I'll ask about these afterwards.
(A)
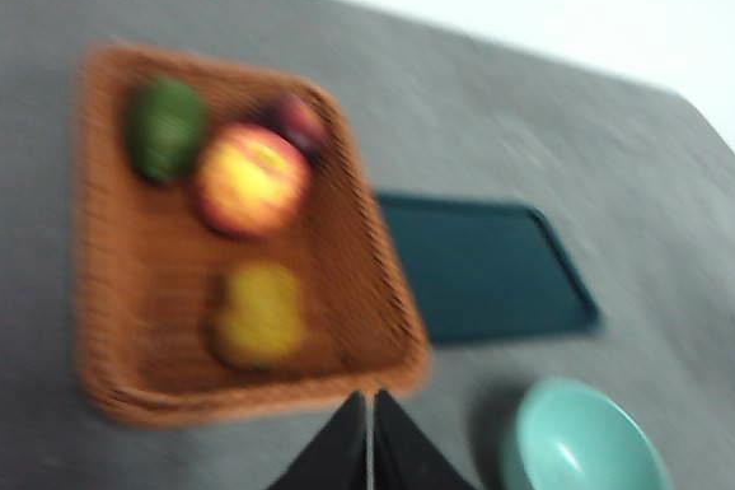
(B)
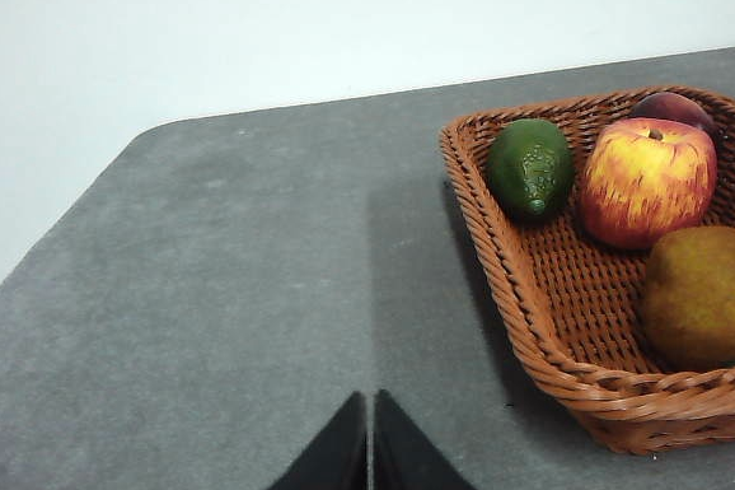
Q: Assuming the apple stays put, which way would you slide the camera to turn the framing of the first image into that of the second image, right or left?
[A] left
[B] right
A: [A] left
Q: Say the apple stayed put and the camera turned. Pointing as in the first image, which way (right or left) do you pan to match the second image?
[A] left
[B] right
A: [A] left
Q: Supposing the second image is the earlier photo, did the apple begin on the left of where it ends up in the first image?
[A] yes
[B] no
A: [B] no
